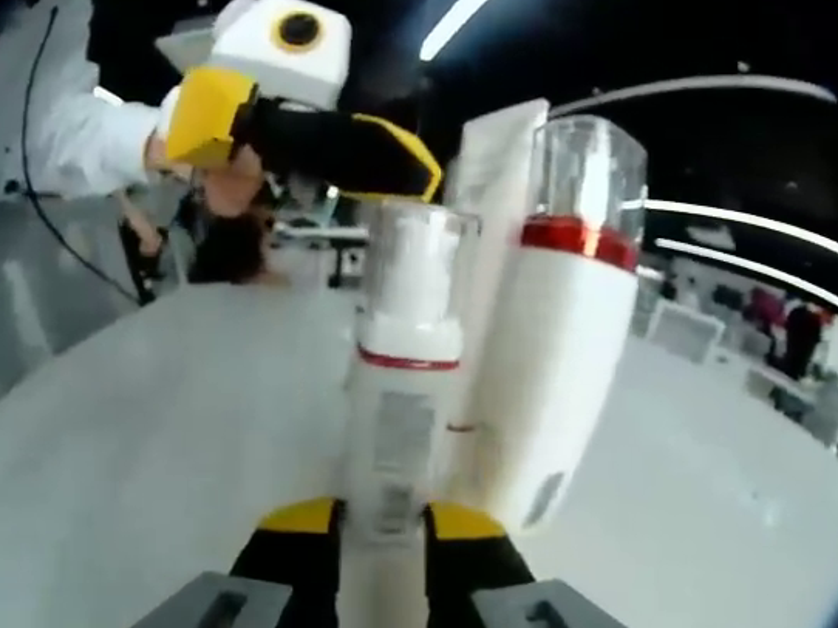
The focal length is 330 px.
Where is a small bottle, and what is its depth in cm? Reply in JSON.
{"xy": [408, 331], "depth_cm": 7.9}
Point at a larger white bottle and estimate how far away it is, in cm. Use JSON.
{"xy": [571, 285], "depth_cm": 8.6}
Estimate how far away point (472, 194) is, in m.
0.14
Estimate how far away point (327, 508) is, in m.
0.10
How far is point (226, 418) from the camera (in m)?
0.18
